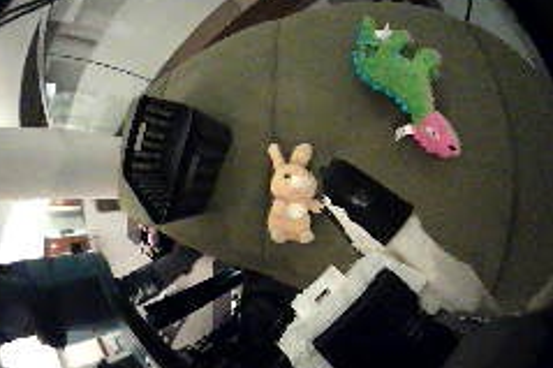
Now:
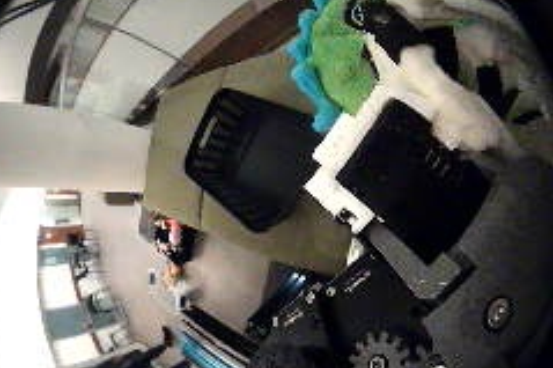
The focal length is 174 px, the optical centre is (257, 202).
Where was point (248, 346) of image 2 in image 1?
[150, 333]
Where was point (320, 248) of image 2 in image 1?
[234, 242]
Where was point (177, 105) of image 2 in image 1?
hidden
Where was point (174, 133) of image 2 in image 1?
hidden
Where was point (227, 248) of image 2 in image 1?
hidden
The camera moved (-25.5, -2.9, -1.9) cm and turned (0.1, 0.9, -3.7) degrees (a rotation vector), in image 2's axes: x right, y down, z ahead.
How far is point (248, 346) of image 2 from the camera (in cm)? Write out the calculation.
In image 1: (150, 333)
Lens distortion: too large to triangulate
Estimated depth ≈ 31.8 cm
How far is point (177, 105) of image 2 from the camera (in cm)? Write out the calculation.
In image 1: hidden, so can't triangulate
Estimated depth ≈ 82.9 cm
